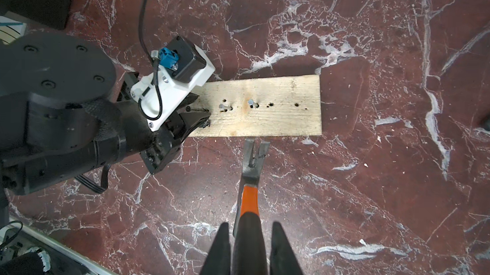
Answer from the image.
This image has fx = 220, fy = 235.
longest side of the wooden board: 190 mm.
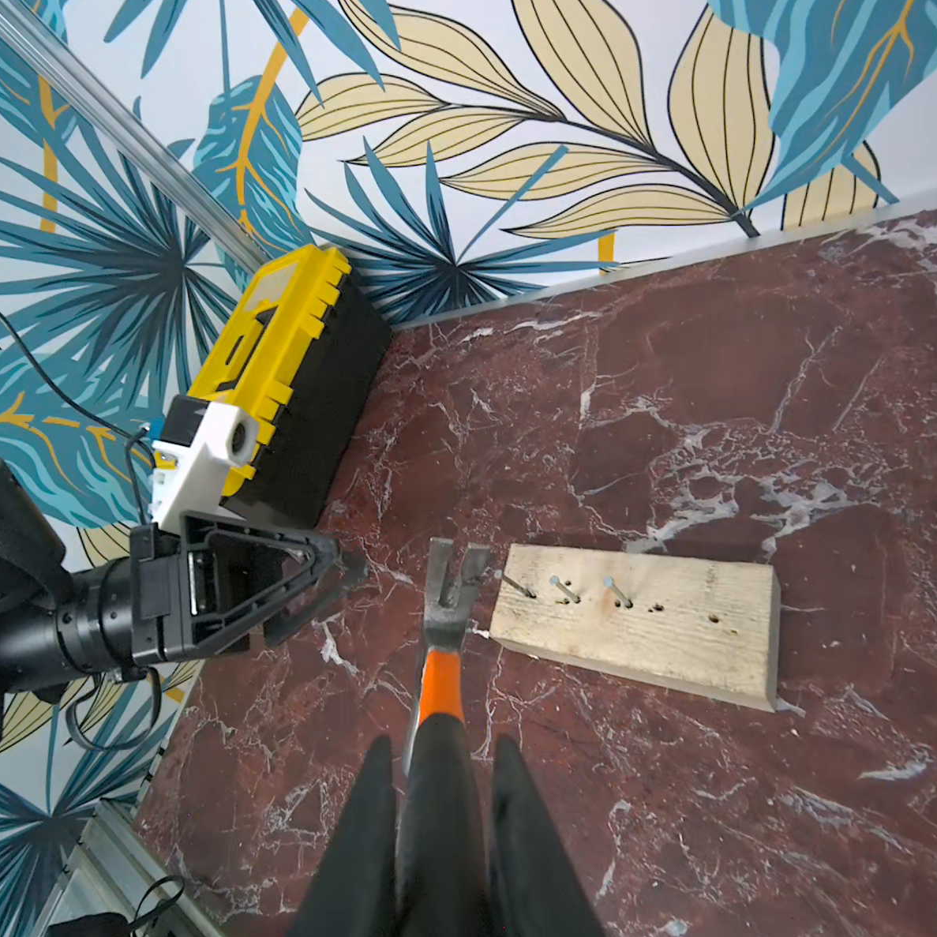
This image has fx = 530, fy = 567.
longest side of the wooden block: 194 mm.
